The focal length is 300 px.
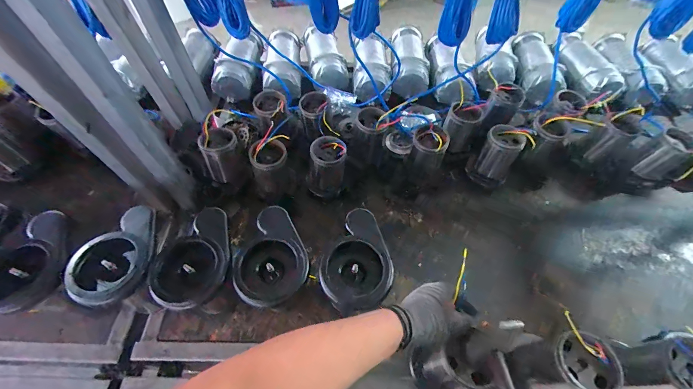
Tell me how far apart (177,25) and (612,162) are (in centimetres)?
151.8

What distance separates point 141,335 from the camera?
0.641 meters

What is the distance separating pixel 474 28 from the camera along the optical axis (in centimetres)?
106.2

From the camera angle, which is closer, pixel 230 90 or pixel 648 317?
pixel 648 317

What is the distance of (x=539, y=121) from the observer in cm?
81.7

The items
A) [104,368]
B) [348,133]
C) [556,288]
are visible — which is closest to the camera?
[104,368]

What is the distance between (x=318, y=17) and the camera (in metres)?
0.687

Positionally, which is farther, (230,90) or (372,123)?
(230,90)

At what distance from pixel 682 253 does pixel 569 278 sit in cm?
32.3

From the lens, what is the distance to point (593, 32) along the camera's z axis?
116.7 centimetres

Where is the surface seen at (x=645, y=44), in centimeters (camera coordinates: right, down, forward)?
(115.5, -58.1, 115.1)

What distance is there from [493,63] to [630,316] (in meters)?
0.830

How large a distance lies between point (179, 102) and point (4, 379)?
757 millimetres

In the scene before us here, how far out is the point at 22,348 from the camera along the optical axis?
2.152 ft

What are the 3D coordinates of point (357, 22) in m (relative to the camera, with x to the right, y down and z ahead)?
(0.026, -0.393, 0.683)

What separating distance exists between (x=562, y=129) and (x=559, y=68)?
0.335 metres

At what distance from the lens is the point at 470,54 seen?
1.096 metres

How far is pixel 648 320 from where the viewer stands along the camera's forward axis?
0.673m

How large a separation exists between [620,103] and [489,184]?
26.12 inches

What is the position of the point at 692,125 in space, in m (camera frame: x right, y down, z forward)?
(1.197, -0.240, 1.033)

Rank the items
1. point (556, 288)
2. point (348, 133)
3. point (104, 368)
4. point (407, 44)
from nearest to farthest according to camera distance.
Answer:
point (104, 368)
point (556, 288)
point (348, 133)
point (407, 44)

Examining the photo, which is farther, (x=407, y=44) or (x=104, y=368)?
(x=407, y=44)

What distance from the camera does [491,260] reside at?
783 millimetres
